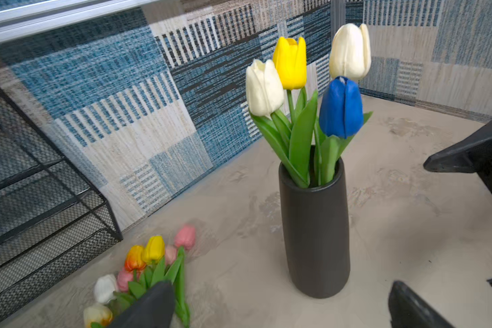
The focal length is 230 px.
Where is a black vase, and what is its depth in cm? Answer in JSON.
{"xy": [314, 207], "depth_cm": 22.5}
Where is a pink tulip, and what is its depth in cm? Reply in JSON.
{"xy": [185, 237], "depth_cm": 43.3}
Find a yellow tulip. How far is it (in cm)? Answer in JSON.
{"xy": [290, 55], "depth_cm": 20.3}
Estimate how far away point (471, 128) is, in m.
0.554
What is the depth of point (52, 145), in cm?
36.7
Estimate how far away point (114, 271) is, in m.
0.443
